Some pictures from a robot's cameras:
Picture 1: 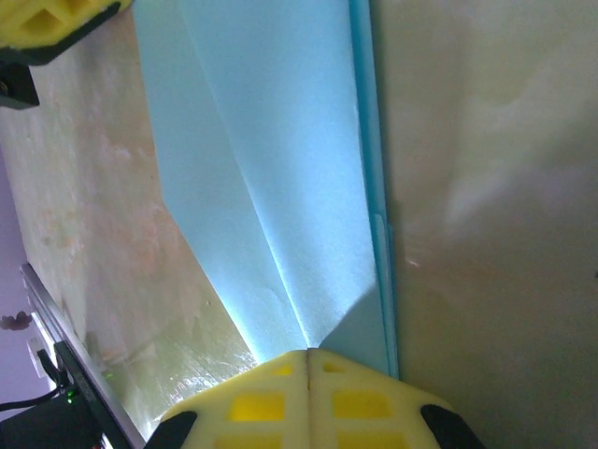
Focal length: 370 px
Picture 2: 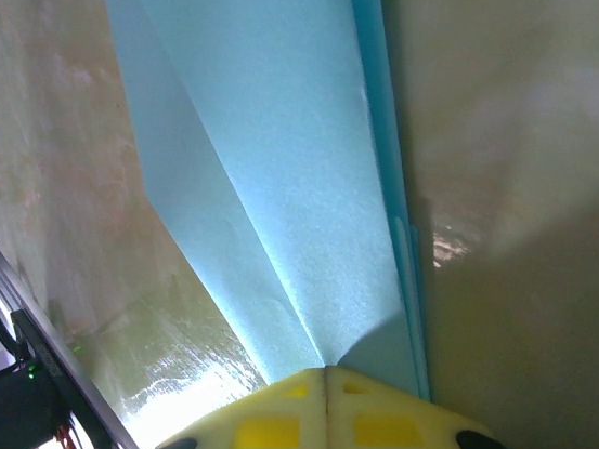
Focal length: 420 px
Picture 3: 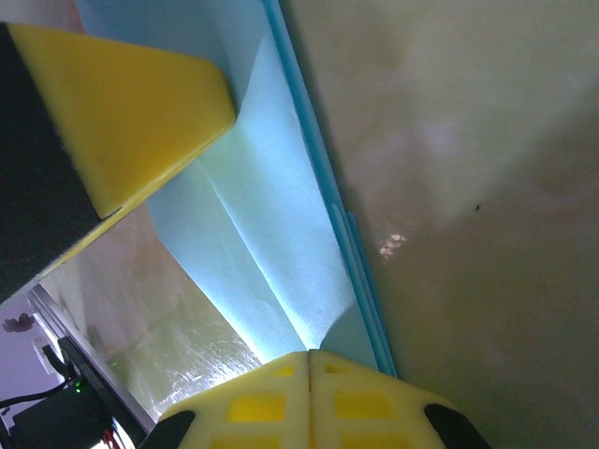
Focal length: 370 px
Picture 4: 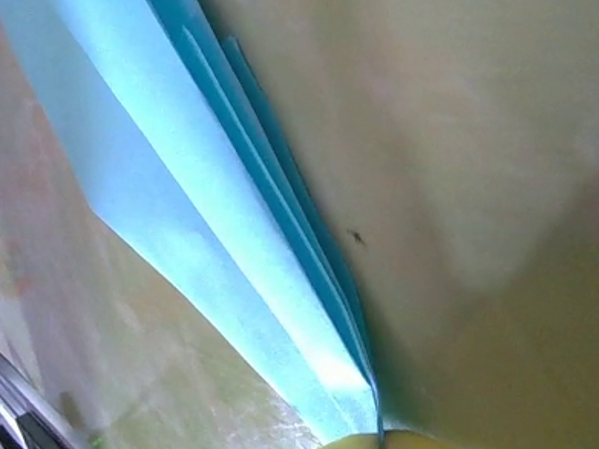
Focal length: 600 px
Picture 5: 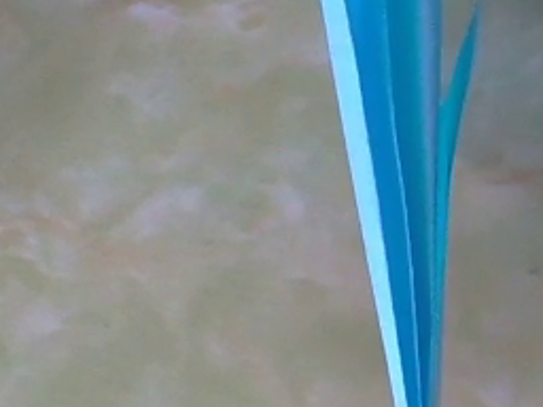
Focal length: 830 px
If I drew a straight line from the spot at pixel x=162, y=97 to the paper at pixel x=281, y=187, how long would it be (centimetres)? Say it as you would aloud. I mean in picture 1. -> six centimetres
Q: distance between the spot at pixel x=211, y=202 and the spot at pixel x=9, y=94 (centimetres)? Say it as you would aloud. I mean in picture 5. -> seven centimetres
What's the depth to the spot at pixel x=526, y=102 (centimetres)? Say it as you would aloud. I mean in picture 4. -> six centimetres
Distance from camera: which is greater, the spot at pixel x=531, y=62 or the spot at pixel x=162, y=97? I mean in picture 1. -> the spot at pixel x=162, y=97
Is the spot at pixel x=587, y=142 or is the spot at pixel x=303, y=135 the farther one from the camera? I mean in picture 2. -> the spot at pixel x=303, y=135
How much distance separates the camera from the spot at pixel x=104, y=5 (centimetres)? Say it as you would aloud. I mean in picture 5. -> twenty-four centimetres
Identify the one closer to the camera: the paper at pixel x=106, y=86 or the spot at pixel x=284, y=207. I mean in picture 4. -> the spot at pixel x=284, y=207
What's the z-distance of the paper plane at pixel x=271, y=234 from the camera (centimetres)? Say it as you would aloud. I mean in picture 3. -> nine centimetres
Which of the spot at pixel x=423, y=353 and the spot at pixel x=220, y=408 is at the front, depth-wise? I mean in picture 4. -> the spot at pixel x=423, y=353
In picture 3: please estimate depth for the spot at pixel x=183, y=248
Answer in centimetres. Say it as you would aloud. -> thirteen centimetres
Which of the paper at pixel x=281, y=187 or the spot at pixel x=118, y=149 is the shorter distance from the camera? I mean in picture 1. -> the paper at pixel x=281, y=187
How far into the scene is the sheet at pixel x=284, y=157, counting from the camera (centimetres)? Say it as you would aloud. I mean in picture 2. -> nine centimetres
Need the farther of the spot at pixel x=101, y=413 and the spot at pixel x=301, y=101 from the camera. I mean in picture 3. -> the spot at pixel x=101, y=413
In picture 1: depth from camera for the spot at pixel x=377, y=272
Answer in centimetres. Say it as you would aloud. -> seven centimetres
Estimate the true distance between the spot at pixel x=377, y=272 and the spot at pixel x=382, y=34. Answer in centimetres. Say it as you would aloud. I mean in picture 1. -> four centimetres
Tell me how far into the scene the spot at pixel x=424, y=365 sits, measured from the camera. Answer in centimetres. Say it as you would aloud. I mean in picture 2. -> seven centimetres
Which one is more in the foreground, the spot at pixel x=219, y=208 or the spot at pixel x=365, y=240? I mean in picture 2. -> the spot at pixel x=365, y=240
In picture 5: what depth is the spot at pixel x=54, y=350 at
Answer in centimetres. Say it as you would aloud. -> twenty-three centimetres
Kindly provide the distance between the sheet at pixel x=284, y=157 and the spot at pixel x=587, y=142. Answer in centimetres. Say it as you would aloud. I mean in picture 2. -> five centimetres
